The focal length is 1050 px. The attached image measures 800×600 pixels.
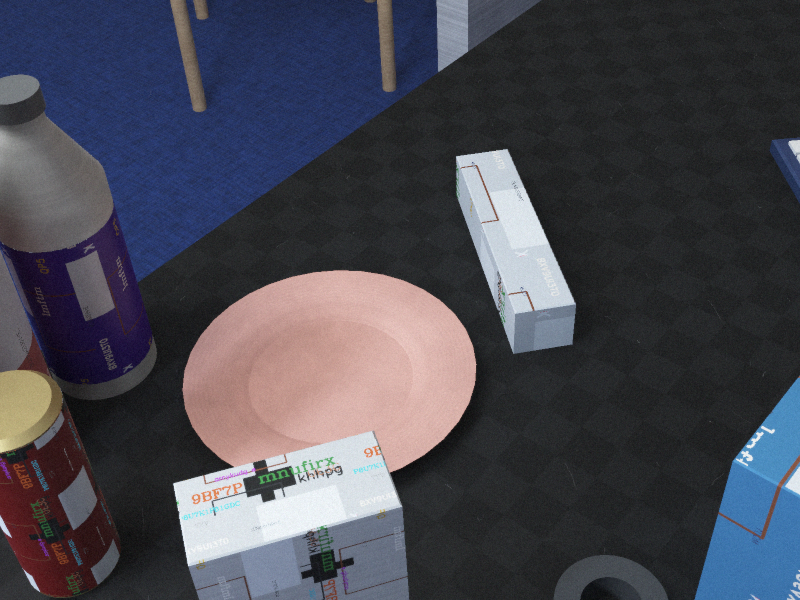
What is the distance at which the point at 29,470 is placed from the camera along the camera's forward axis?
0.500m

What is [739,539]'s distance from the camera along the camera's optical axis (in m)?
0.438

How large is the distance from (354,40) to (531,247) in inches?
64.23

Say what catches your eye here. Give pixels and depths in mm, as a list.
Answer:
- bottle [68, 252]: 602 mm
- box [514, 253]: 712 mm

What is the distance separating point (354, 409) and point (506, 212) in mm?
187

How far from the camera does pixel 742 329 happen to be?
704 mm

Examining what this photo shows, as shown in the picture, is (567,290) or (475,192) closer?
(567,290)

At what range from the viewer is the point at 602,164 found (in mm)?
846

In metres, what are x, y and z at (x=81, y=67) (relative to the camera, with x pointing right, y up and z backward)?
(-0.675, 0.493, -2.219)

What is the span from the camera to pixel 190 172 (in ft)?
6.317

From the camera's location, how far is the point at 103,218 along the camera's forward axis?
2.002 ft

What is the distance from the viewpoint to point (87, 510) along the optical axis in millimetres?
545

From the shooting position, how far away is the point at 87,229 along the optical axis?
0.601m

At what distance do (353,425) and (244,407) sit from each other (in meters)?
0.071

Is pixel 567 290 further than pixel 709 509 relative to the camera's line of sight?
Yes

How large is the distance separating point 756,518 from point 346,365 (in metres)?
0.325

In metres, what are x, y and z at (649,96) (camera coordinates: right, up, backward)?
(0.218, 0.178, -0.915)

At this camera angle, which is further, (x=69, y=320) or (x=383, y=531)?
(x=69, y=320)
